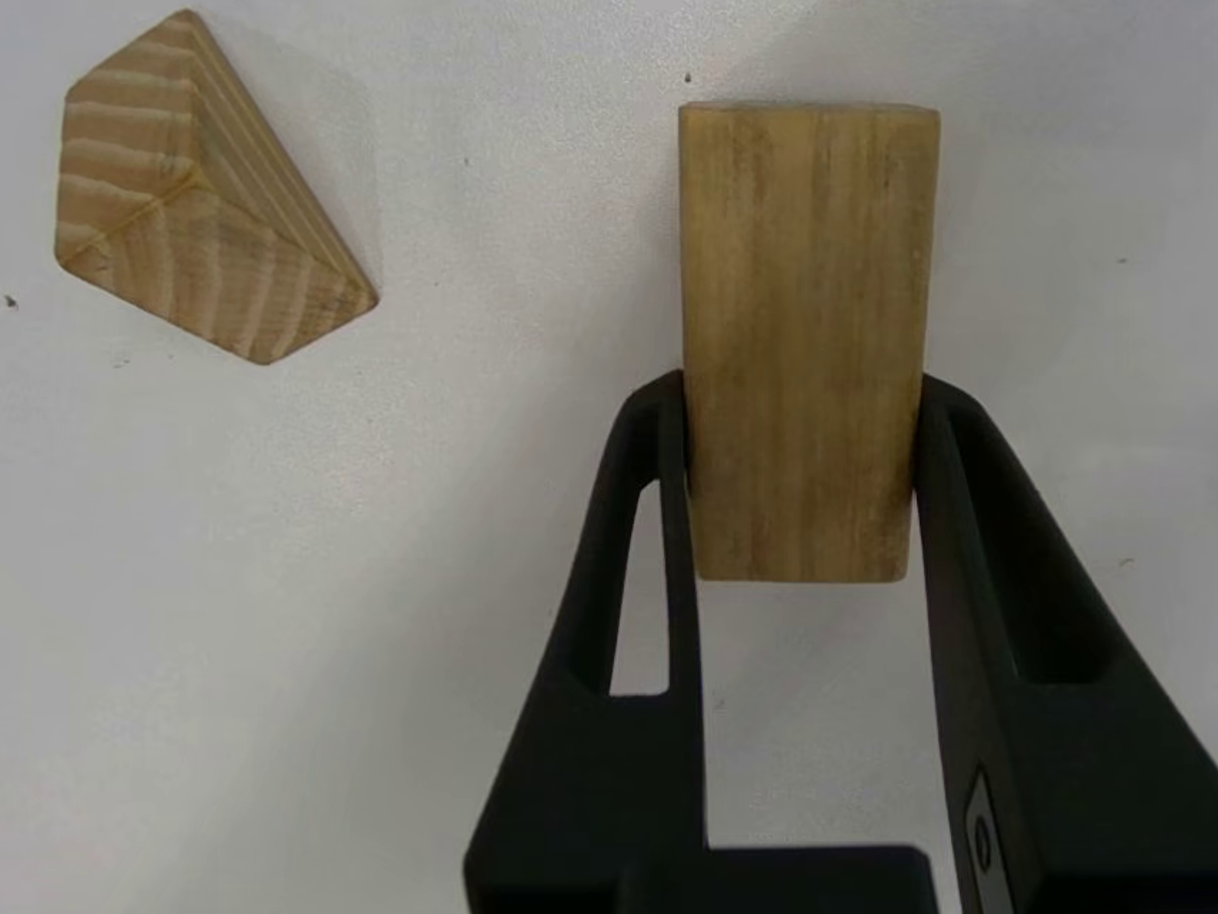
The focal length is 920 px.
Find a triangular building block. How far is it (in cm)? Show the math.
Pixel: (200, 190)
Edges: (87, 281), (286, 152)
Apparent span = √((286 - 87)² + (281 - 152)²) = 237 px
Physical span ≈ 3.2 cm
Depth = focal length × physical span / apparent span = 920 × 3.2 / 237 = 12.4 cm
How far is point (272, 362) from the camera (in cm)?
14.8
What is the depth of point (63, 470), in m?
0.16
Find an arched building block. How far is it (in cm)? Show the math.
Pixel: (803, 342)
Edges: (802, 582), (810, 105)
Apparent span = √((810 - 802)² + (582 - 105)²) = 477 px
Physical span ≈ 6.0 cm
Depth = focal length × physical span / apparent span = 920 × 6.0 / 477 = 11.6 cm
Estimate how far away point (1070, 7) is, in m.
0.12
